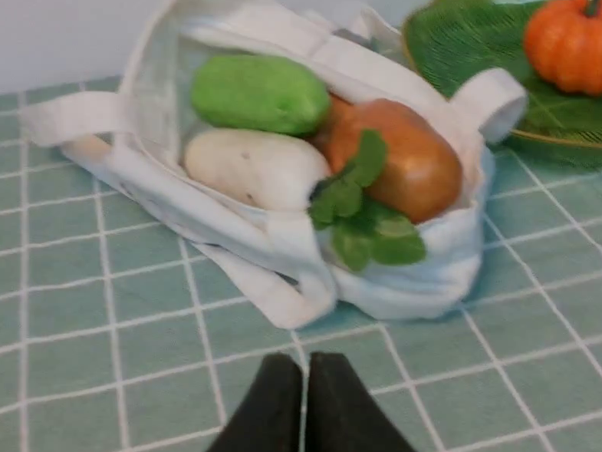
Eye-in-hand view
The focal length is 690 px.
I'd like the distance from the camera to the bag at (409, 293). Measure in mm. Number only. 365
Estimate how far from the lens pixel (235, 156) is. Measure in mm. Number only. 396
distance camera pixel (96, 208)
Measure in mm. Number only. 459
Pixel (46, 320) is less than 900 mm from camera, true? yes
